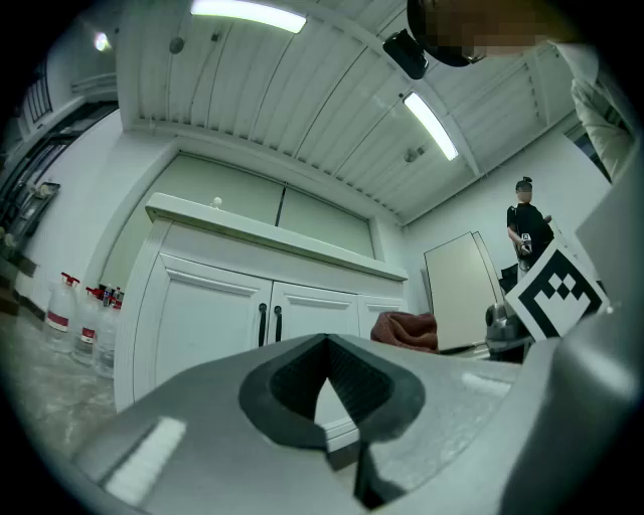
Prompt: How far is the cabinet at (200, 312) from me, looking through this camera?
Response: 1 ft

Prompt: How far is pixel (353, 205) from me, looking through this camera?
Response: 9 ft

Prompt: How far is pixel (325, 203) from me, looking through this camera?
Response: 8 ft

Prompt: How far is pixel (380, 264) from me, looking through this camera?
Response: 2 ft

